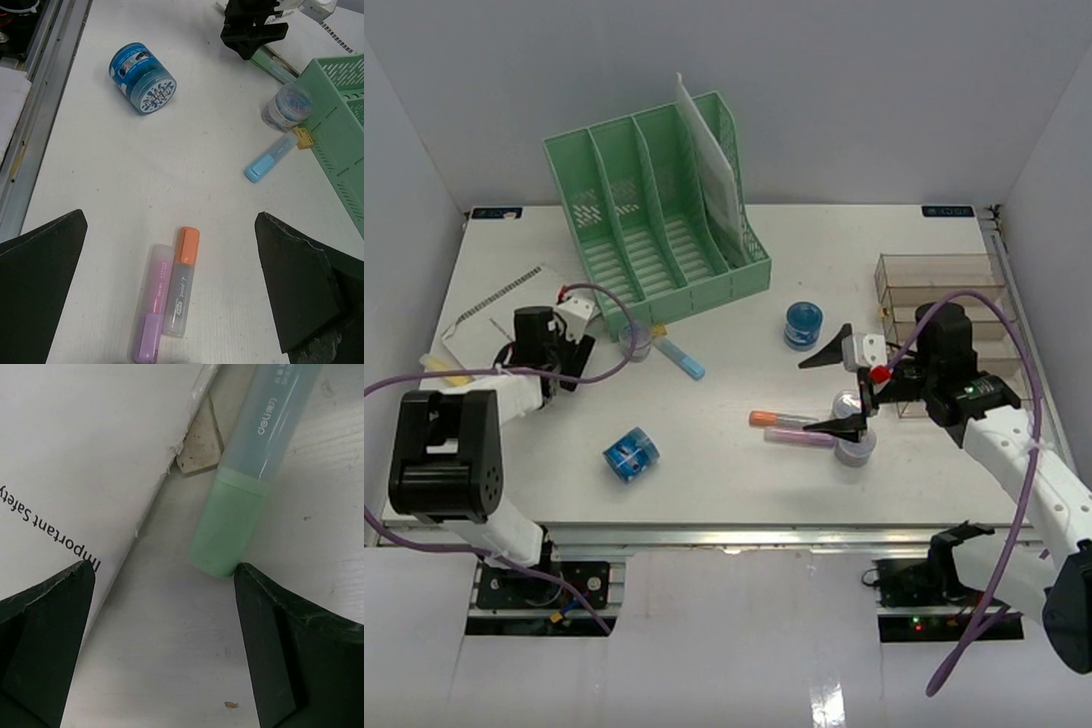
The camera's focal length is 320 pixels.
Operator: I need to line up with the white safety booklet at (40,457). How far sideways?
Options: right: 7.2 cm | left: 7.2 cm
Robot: left: 7.2 cm
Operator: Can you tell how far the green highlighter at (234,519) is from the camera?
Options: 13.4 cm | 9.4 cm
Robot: 13.4 cm
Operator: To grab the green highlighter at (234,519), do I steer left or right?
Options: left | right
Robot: right
